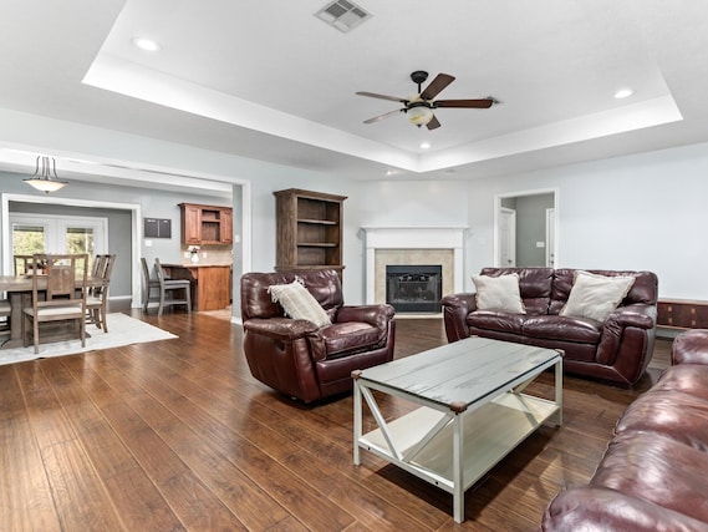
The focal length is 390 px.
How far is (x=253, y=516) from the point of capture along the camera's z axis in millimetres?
1581

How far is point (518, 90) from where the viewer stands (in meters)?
3.71

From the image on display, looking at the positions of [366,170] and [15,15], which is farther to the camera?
[366,170]

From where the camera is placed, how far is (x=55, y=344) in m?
4.56

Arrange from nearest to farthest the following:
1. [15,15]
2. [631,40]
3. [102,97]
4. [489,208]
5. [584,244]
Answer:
[15,15] → [631,40] → [102,97] → [584,244] → [489,208]

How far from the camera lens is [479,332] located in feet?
12.7

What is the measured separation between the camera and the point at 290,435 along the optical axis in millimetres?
2283

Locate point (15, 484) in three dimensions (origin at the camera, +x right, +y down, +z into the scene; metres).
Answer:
(-1.55, 1.00, 1.85)

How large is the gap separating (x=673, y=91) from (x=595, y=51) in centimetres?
82

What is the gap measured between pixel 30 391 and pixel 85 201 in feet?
18.0

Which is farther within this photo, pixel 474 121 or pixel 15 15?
pixel 474 121

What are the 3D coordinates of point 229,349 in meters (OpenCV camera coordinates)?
(-1.38, 0.93, 4.38)

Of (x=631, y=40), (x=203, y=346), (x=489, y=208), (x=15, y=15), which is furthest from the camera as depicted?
(x=489, y=208)

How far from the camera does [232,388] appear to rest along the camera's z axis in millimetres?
3115

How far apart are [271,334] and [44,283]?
11.3ft

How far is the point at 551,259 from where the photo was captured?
24.0ft

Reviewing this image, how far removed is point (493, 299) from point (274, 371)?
2431mm

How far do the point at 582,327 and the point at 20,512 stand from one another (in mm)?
3616

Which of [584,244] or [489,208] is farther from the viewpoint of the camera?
[489,208]

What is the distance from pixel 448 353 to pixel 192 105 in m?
3.23

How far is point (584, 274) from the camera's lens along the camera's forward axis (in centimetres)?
373

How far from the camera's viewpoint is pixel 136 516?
5.24 ft

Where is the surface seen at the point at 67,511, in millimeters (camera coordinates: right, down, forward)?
(-1174, 1008, 1644)
